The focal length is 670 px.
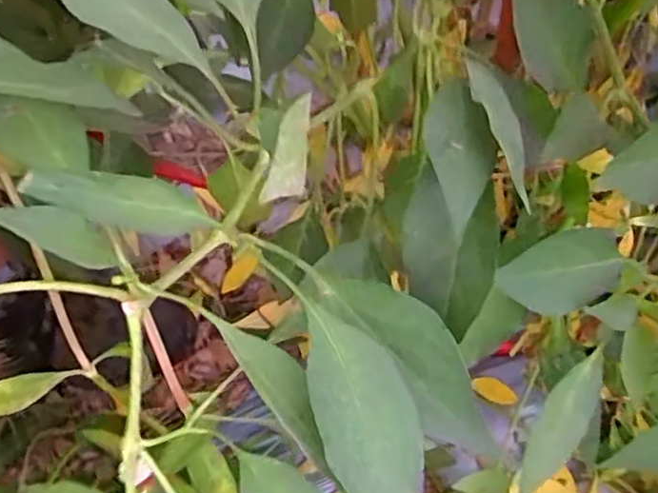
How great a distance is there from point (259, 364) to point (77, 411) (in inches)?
18.12

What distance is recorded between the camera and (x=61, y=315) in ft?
1.06

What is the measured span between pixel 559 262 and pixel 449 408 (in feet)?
0.21

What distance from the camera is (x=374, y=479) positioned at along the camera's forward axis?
17.5 cm

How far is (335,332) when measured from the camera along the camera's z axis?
17.7 centimetres

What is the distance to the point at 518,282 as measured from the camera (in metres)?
0.21

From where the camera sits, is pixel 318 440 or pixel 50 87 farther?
pixel 50 87

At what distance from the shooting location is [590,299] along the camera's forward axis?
21.9 centimetres

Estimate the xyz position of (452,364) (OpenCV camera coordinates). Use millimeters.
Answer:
(35, 33, 182)

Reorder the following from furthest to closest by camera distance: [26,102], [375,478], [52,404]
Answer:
[52,404] > [26,102] > [375,478]

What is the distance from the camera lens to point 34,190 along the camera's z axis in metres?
0.17

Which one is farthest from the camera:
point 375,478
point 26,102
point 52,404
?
point 52,404

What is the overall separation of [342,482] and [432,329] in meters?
0.05

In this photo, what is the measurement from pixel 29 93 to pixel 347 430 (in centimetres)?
12.9

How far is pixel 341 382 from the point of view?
0.582ft

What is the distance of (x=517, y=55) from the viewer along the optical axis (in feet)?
0.68

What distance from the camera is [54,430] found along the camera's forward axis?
579 mm

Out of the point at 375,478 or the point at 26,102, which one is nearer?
the point at 375,478

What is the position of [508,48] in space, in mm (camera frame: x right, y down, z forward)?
(57, -63, 208)

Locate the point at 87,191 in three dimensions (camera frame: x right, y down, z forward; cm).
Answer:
(-5.9, -1.3, 17.4)

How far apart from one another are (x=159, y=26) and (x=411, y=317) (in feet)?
0.35

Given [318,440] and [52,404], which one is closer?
[318,440]
